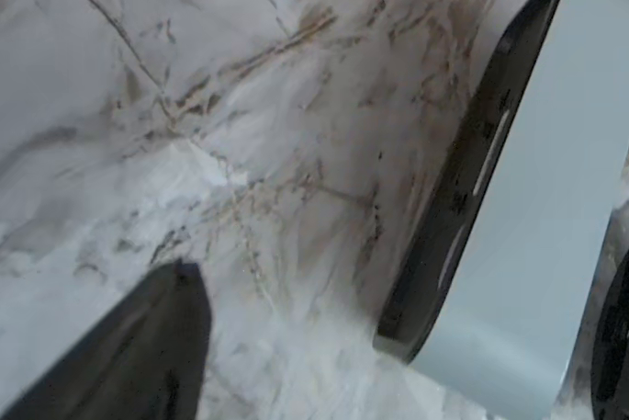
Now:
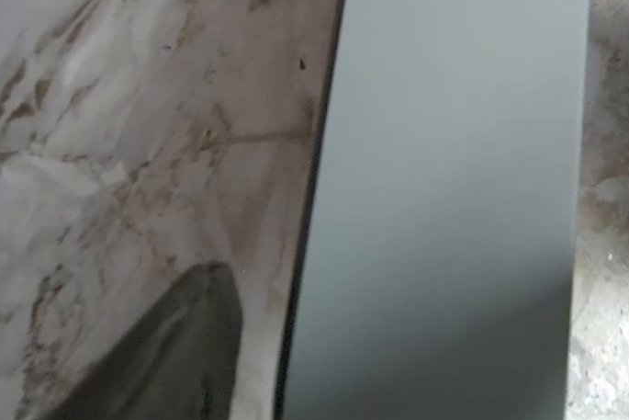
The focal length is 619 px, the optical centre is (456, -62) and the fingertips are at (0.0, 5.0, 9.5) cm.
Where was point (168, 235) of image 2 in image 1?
[260, 236]
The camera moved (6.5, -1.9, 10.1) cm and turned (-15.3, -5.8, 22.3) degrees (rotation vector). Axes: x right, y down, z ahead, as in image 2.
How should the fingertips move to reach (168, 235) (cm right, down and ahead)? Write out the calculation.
In image 1: (260, 236)
Lens distortion: small
Without the rotation = (260, 236) rotated by (15.3, 5.8, -22.3) degrees = (424, 85)
Shift in x = 424 - 168 = 256 px
Pixels from centre = 424 - 456 = -32 px
Depth = (focal length · move right - pixels from centre · move ahead) / shift = (619 · 6.5 - (-32) · 10.1) / 256 = (4023.5 - (-323.2)) / 256 = 4346.7 / 256 = 17.0 cm
Right of the camera ≈ -7.9 cm
Down from the camera ≈ 7.6 cm
Offset = (right, down, depth) - fingertips = (-7.9, 7.6, 17.0) - (0.0, 5.0, 9.5) = (-7.9, 2.6, 7.5) cm
Is that point where the fingertips would close? no
